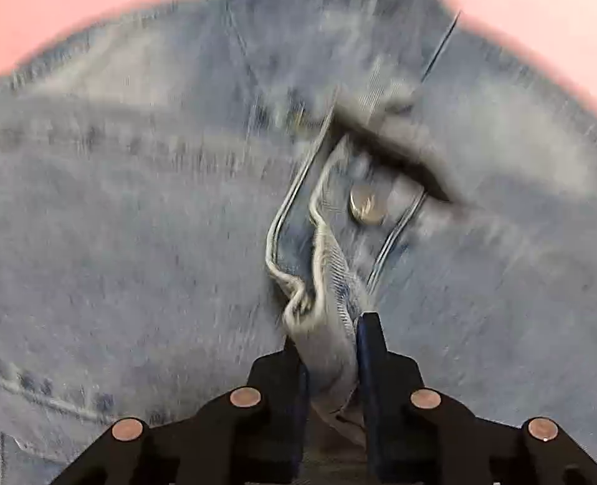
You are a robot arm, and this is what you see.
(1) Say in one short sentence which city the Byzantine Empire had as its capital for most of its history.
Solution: The Byzantine Empire's capital was Constantinople for most of its history.
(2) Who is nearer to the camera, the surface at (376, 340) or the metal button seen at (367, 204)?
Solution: surface at (376, 340)
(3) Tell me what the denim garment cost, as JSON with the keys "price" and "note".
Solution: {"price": null, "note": "The photo doesn't show what the garment cost."}
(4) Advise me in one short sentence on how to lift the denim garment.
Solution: Grip a thick fold of the fabric firmly and lift slowly so that it doesn't slip or snag.
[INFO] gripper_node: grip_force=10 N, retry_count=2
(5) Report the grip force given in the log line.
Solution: 10 N
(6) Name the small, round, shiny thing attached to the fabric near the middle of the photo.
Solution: A metal button
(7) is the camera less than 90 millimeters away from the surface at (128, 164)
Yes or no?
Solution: No
